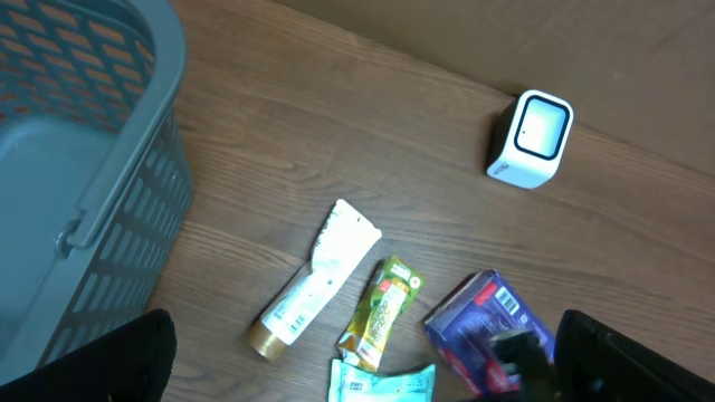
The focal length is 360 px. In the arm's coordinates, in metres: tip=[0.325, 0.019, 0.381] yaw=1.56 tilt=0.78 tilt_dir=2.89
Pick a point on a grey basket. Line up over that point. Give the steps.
Grey basket: at (97, 185)
Where the gripper would land: (290, 315)
Gap right in the picture ≈ -0.120 m
Gap up in the picture ≈ 0.069 m
Picture right, in the arm's axes = (cos(yaw), sin(yaw)) = (cos(1.56), sin(1.56)) = (0.011, 1.000)
Picture up, in the arm's axes = (-sin(yaw), cos(yaw)) = (-1.000, 0.011)
Move = gap right × picture right + gap up × picture up = -0.120 × (0.011, 1.000) + 0.069 × (-1.000, 0.011) = (-0.070, -0.119) m
Goal = tip + move = (0.325, 0.019) + (-0.070, -0.119) = (0.255, -0.100) m
Length of the move = √((-0.070)² + (-0.119)²) = 0.138 m
Lined up before moving (within 0.02 m)? 0.138 ≥ 0.02, so no
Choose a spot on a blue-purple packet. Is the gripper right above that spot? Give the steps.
Blue-purple packet: at (485, 310)
Where the gripper would land: (290, 315)
Gap right in the picture ≈ 0.239 m
Gap up in the picture ≈ 0.008 m
Picture right, in the arm's axes = (cos(yaw), sin(yaw)) = (cos(1.56), sin(1.56)) = (0.011, 1.000)
Picture up, in the arm's axes = (-sin(yaw), cos(yaw)) = (-1.000, 0.011)
Move = gap right × picture right + gap up × picture up = 0.239 × (0.011, 1.000) + 0.008 × (-1.000, 0.011) = (-0.005, 0.239) m
Goal = tip + move = (0.325, 0.019) + (-0.005, 0.239) = (0.320, 0.258) m
Length of the move = √((-0.005)² + 0.239²) = 0.239 m
Lined up (within 0.02 m)? 0.239 ≥ 0.02, so no
